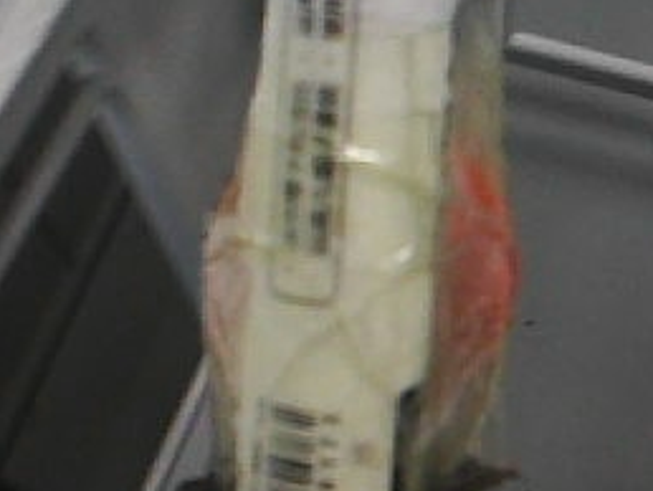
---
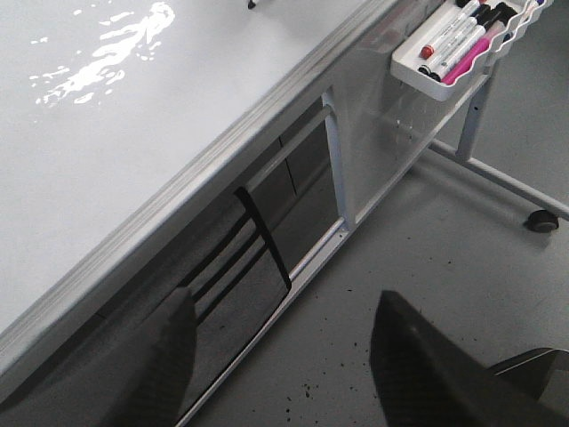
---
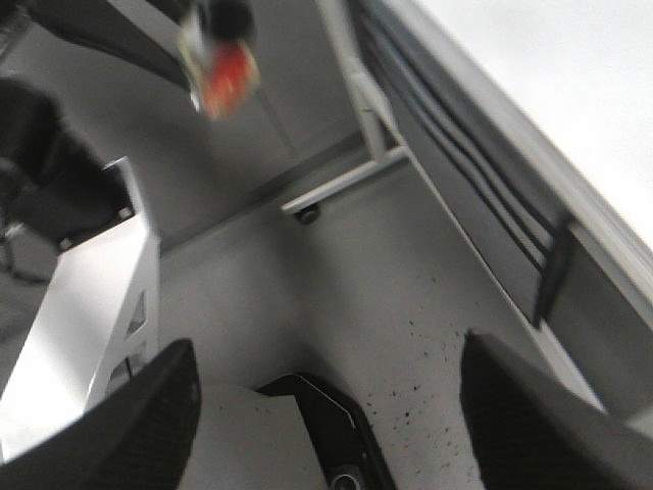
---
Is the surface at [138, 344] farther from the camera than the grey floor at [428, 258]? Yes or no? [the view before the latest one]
No
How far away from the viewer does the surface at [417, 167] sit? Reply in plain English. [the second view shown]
From where the picture was taken, the surface at [417, 167] is about 125.6 cm away.
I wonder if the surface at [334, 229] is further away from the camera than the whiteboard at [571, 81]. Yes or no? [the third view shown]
Yes
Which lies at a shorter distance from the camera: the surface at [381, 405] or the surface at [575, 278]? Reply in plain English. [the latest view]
Between the surface at [575, 278] and the surface at [381, 405], the nearer to the camera turns out to be the surface at [575, 278].
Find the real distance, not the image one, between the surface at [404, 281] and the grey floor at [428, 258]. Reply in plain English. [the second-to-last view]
The real-world distance between the surface at [404, 281] and the grey floor at [428, 258] is approximately 8.8 cm.
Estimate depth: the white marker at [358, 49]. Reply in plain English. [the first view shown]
In camera coordinates, the white marker at [358, 49] has a depth of 9.1 cm.
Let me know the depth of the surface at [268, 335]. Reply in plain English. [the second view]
The camera depth at the surface at [268, 335] is 107.4 cm.
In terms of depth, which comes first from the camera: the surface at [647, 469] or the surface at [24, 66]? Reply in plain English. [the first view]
Weighing the surface at [647, 469] against the surface at [24, 66] for camera distance, the nearer is the surface at [24, 66].
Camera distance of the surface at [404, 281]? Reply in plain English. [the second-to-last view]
The camera depth at the surface at [404, 281] is 109.3 cm.
